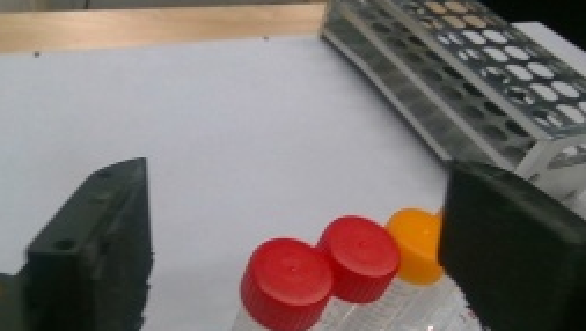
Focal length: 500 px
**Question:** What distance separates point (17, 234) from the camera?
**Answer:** 247 millimeters

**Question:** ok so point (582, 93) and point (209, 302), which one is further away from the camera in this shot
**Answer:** Point (582, 93)

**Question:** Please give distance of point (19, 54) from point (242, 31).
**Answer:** 220 millimeters

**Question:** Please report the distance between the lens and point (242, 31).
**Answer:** 511 millimeters

